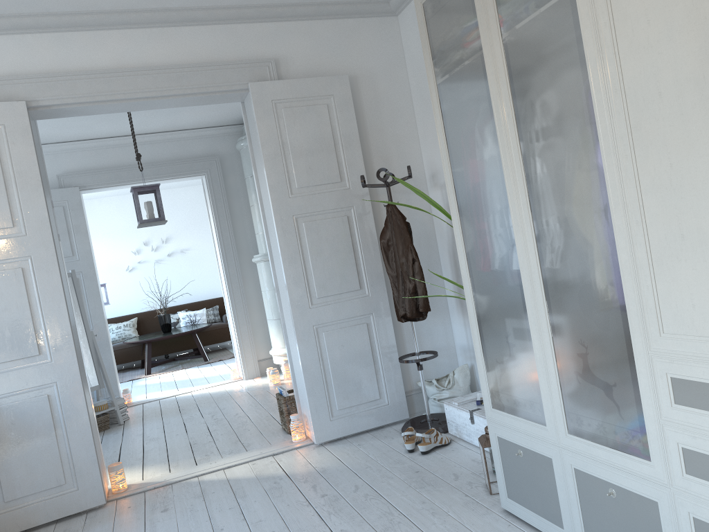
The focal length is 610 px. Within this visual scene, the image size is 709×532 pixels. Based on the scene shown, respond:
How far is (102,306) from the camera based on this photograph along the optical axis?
633cm

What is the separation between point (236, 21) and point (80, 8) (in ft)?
2.98

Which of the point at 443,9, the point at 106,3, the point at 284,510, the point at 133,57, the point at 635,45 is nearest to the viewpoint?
the point at 635,45

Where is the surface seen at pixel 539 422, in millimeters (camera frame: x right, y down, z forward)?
(1362, 1069, 4532)

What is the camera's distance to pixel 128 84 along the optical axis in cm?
365

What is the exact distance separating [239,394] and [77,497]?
2.67 metres

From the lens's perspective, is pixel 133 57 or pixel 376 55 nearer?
pixel 133 57

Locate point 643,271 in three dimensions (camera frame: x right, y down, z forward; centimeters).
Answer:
(77, -2, 164)

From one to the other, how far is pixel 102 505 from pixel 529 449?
255 centimetres

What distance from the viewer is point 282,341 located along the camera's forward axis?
652 centimetres

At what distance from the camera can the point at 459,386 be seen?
4.07 meters

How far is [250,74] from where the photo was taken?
389cm

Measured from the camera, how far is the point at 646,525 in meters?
1.81

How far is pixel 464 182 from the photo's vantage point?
514cm

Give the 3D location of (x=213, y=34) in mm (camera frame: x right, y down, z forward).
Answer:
(-885, -1521, 3855)

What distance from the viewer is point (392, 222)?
3.77 metres

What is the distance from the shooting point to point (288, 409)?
14.6 feet

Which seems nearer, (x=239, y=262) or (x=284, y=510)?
(x=284, y=510)

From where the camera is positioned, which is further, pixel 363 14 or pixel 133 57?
pixel 363 14

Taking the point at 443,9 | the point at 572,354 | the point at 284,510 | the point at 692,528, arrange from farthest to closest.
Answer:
the point at 443,9 > the point at 572,354 > the point at 284,510 > the point at 692,528

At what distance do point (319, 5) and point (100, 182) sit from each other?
3.49m

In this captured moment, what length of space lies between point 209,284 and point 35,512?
7444mm

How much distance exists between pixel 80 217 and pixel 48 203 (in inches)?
114
